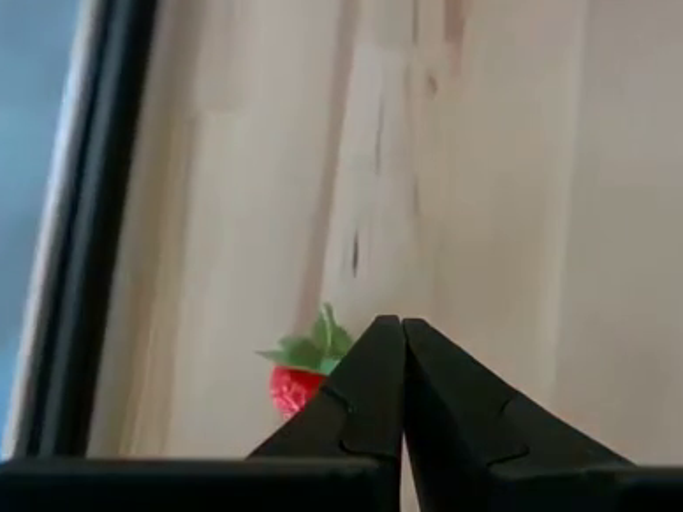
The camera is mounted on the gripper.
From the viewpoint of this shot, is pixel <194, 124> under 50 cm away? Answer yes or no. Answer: yes
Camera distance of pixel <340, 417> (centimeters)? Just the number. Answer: 6.8
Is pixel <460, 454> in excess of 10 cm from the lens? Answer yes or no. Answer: no
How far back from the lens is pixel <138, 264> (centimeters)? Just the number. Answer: 24.5
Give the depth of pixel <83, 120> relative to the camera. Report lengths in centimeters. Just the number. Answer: 24.2
